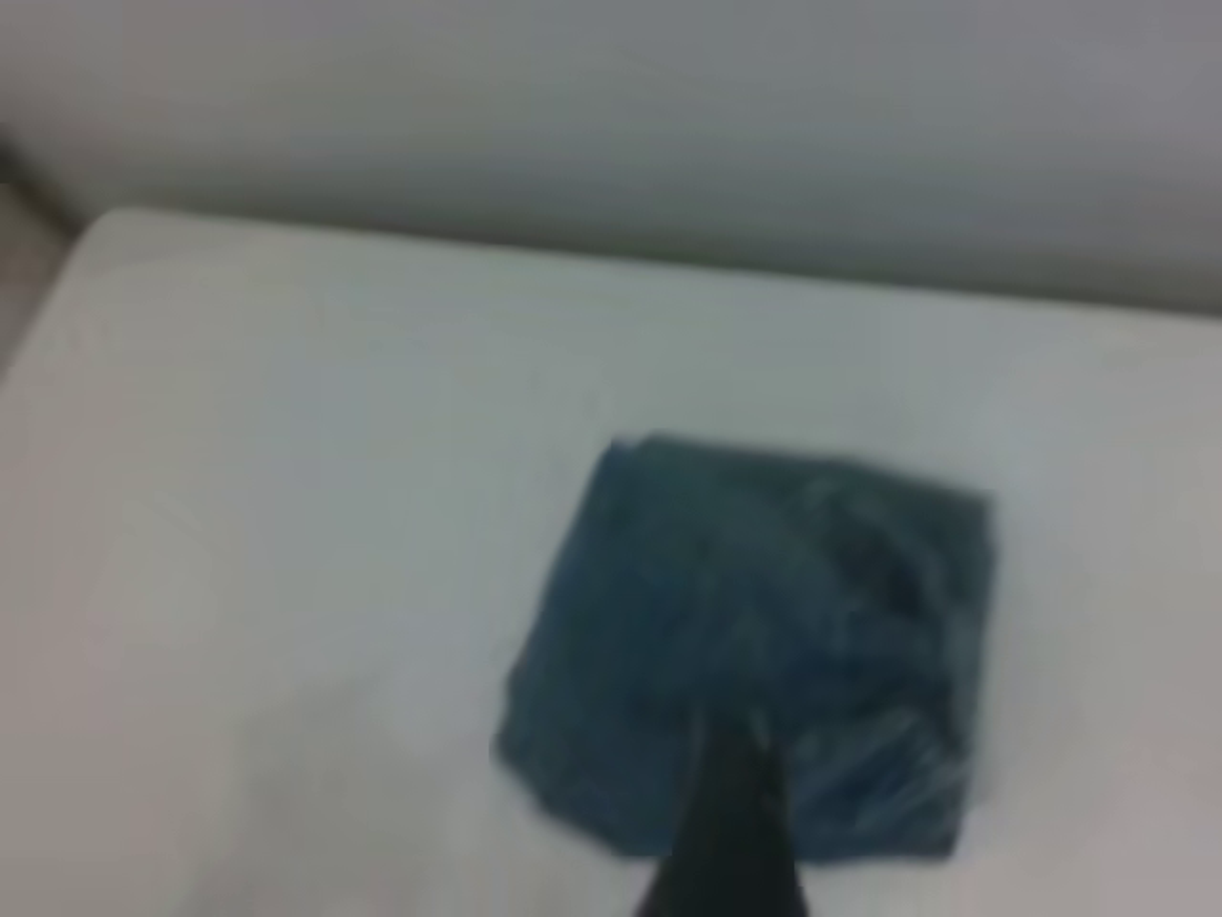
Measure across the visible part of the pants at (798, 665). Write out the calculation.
Real size ~ 25.4 cm
Edges: (532, 629), (980, 691)
Apparent size = sqrt((980 - 532)**2 + (691 - 629)**2) = 452 px
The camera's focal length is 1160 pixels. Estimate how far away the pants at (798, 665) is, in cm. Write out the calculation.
Depth = focal length * real size / apparent size = 1160 * 25.4 / 452 = 65.2 cm
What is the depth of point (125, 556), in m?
0.85
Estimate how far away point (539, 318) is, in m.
0.84
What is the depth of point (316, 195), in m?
0.96
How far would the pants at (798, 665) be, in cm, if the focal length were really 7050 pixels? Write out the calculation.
Depth = focal length * real size / apparent size = 7050 * 25.4 / 452 = 396.2 cm
